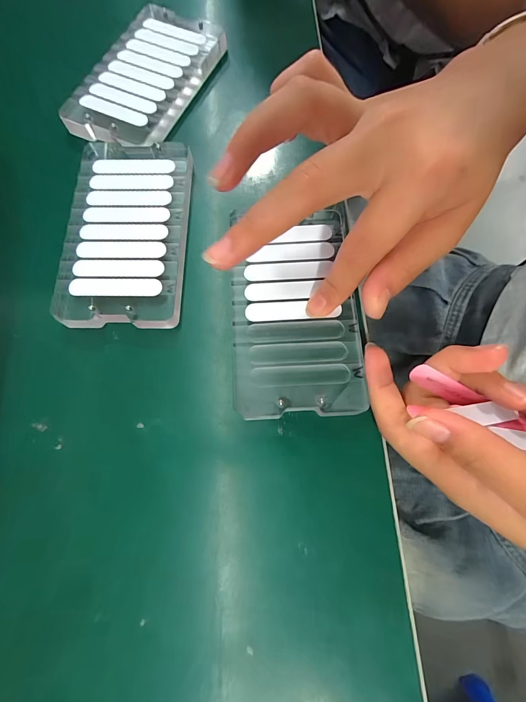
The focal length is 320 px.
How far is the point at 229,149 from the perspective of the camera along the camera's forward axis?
12.2 centimetres

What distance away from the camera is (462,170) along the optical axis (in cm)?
12.6

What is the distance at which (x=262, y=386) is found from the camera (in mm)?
162

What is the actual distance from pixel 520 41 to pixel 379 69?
364 millimetres

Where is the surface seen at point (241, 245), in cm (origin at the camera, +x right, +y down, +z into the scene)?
(-0.9, -4.2, 12.7)

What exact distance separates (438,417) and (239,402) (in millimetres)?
88

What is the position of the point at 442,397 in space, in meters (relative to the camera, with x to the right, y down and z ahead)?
(0.087, 0.023, 0.155)

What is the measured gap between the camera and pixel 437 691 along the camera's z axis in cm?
66.0

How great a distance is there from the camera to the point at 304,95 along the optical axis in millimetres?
117

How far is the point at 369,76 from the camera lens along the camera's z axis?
0.461 m

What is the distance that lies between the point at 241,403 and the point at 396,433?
0.246ft

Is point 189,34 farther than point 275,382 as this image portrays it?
Yes

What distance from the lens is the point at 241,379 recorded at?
164 mm

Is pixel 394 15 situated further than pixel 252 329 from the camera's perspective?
Yes

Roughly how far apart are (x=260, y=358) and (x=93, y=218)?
0.438 ft

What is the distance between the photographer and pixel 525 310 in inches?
11.37

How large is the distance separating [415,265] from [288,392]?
8.5cm

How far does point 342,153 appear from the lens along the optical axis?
0.406 feet

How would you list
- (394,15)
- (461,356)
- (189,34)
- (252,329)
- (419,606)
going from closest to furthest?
(461,356) → (252,329) → (189,34) → (419,606) → (394,15)

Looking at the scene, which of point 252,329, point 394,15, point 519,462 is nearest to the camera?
point 519,462

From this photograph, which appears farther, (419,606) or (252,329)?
(419,606)

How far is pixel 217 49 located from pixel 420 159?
214 mm

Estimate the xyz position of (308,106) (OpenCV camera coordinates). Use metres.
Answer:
(0.017, -0.091, 0.119)
